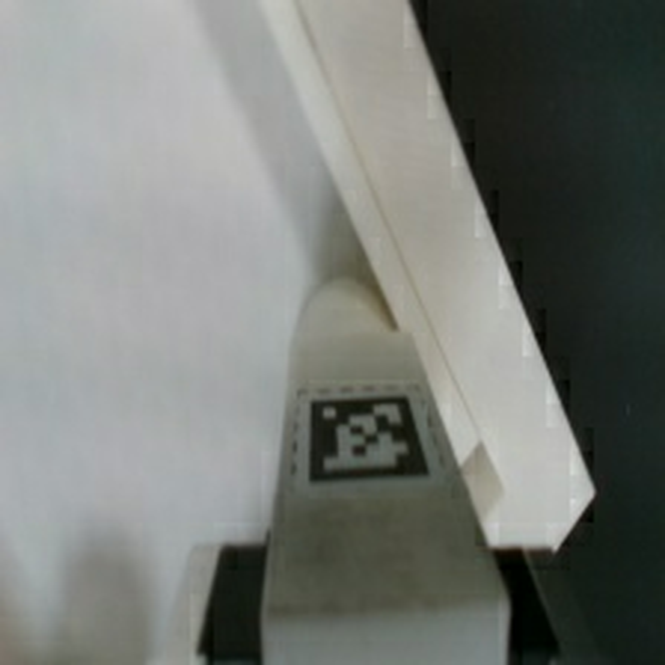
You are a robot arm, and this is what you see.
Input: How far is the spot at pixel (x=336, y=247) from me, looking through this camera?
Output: ~0.144 metres
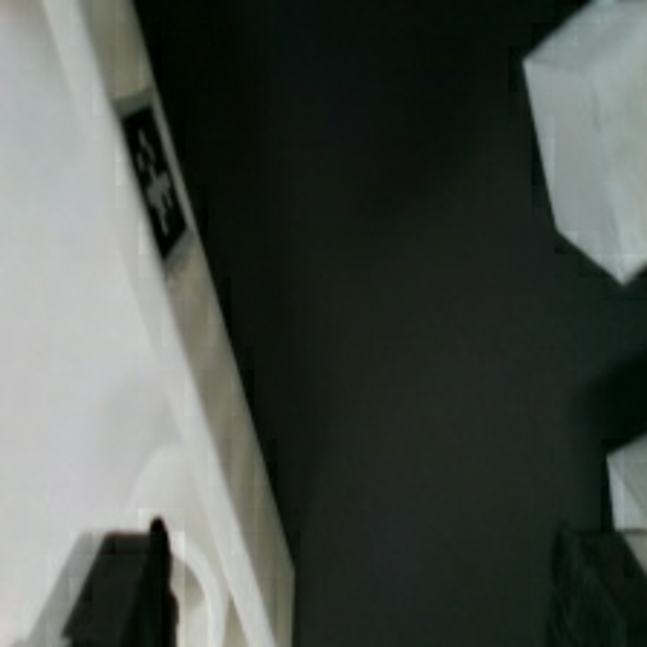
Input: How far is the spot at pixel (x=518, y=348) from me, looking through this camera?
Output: ~0.142 metres
